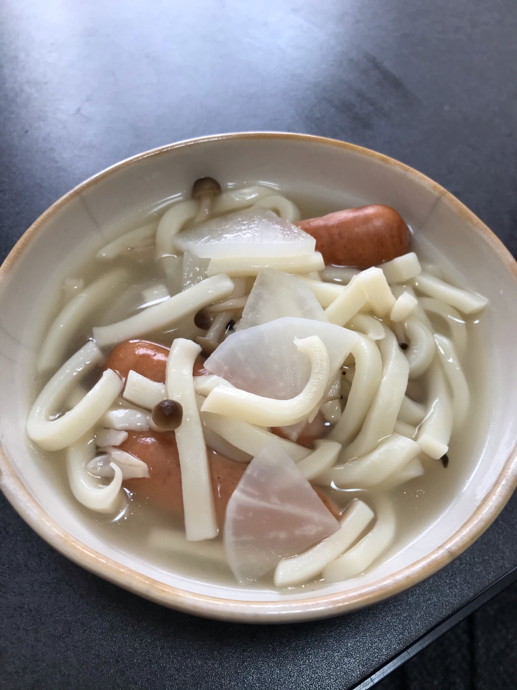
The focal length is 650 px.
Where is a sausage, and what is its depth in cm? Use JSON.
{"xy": [170, 474], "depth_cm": 20.0}
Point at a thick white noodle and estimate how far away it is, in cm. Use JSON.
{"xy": [190, 443], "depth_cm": 19.8}
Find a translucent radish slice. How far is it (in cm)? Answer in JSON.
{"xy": [276, 355], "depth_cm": 20.2}
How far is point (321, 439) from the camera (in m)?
0.212
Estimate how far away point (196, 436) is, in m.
0.199
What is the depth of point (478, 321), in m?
0.231
